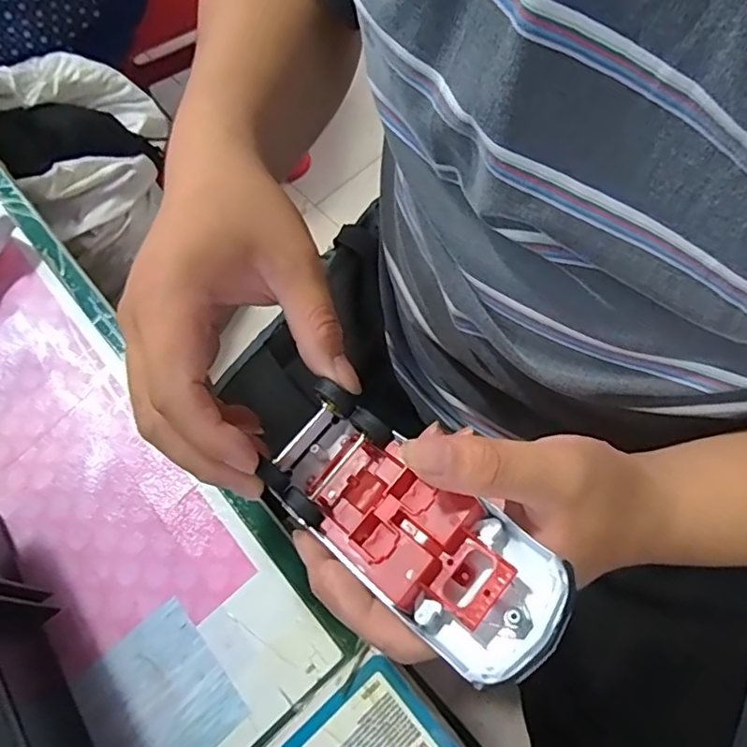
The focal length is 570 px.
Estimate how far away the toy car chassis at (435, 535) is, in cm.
22.5
